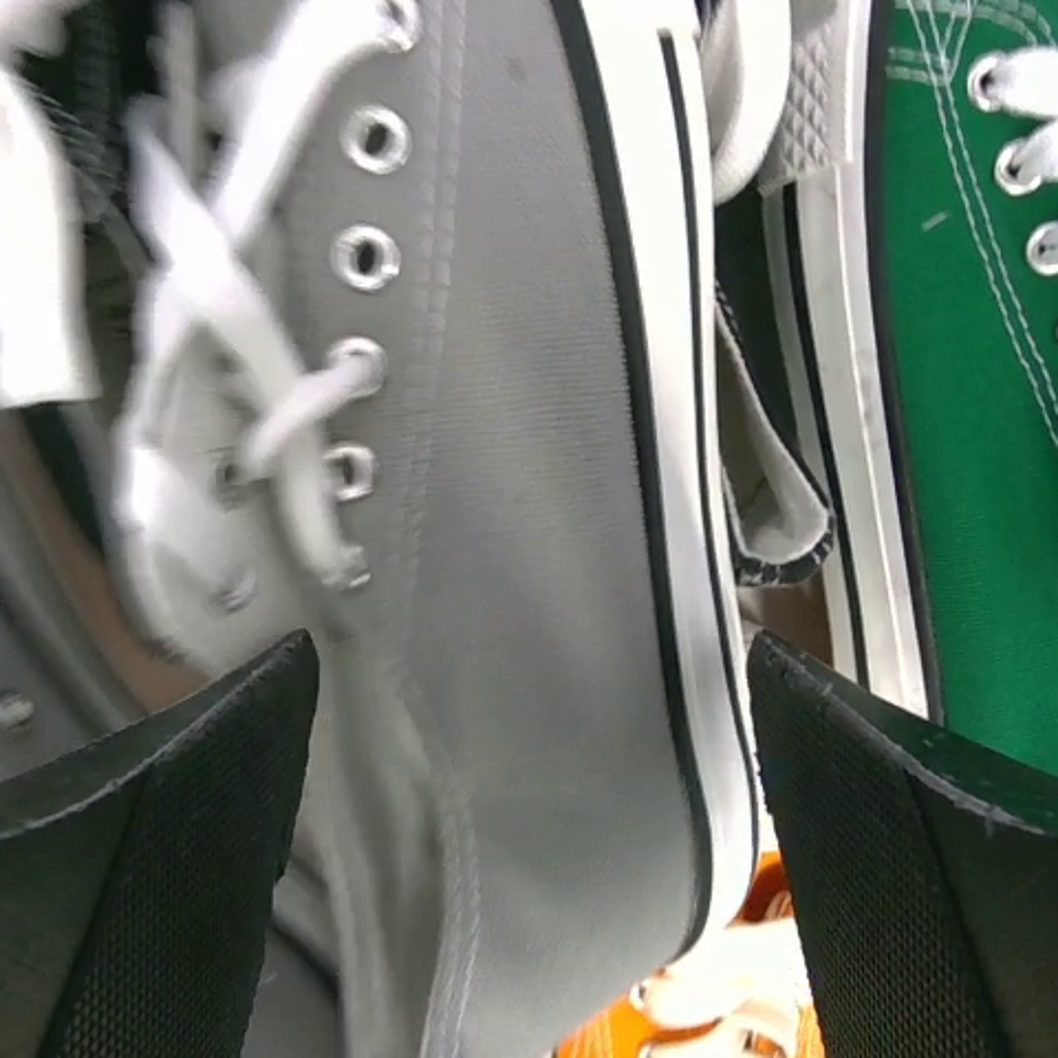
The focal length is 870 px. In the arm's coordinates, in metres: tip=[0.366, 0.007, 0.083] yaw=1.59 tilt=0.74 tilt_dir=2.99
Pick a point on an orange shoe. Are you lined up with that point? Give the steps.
Orange shoe: pixel (735, 1001)
Going straight down, the gripper lands at: (527, 652)
Error right in the image ≈ 0.051 m
Error up in the image ≈ -0.092 m
Image right, in the arm's axes = (cos(yaw), sin(yaw)) = (cos(1.59), sin(1.59)) = (-0.019, 1.000)
Image up, in the arm's axes = (-sin(yaw), cos(yaw)) = (-1.000, -0.019)
Move = error right × image right + error up × image up = 0.051 × (-0.019, 1.000) + (-0.092) × (-1.000, -0.019) = (0.091, 0.053) m
New position = tip + move = (0.366, 0.007) + (0.091, 0.053) = (0.457, 0.060) m
Distance to move = √(0.091² + 0.053²) = 0.105 m
Lined up (within 0.02 m)? 0.105 ≥ 0.02, so no
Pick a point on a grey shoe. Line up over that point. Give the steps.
Grey shoe: pixel (417, 439)
Going straight down, the gripper lands at: (527, 652)
Error right in the image ≈ -0.018 m
Error up in the image ≈ 0.037 m
Image right, in the arm's axes = (cos(yaw), sin(yaw)) = (cos(1.59), sin(1.59)) = (-0.019, 1.000)
Image up, in the arm's axes = (-sin(yaw), cos(yaw)) = (-1.000, -0.019)
Move = error right × image right + error up × image up = -0.018 × (-0.019, 1.000) + 0.037 × (-1.000, -0.019) = (-0.037, -0.019) m
New position = tip + move = (0.366, 0.007) + (-0.037, -0.019) = (0.329, -0.012) m
Distance to move = √((-0.037)² + (-0.019)²) = 0.042 m
Lined up already (within 0.02 m)? 0.042 ≥ 0.02, so no
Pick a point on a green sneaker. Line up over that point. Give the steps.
Green sneaker: pixel (1010, 318)
Going straight down, the gripper lands at: (527, 652)
Error right in the image ≈ 0.100 m
Error up in the image ≈ 0.059 m
Image right, in the arm's axes = (cos(yaw), sin(yaw)) = (cos(1.59), sin(1.59)) = (-0.019, 1.000)
Image up, in the arm's axes = (-sin(yaw), cos(yaw)) = (-1.000, -0.019)
Move = error right × image right + error up × image up = 0.100 × (-0.019, 1.000) + 0.059 × (-1.000, -0.019) = (-0.061, 0.099) m
New position = tip + move = (0.366, 0.007) + (-0.061, 0.099) = (0.305, 0.106) m
Distance to move = √((-0.061)² + 0.099²) = 0.116 m
Lined up already (within 0.02 m)? 0.116 ≥ 0.02, so no
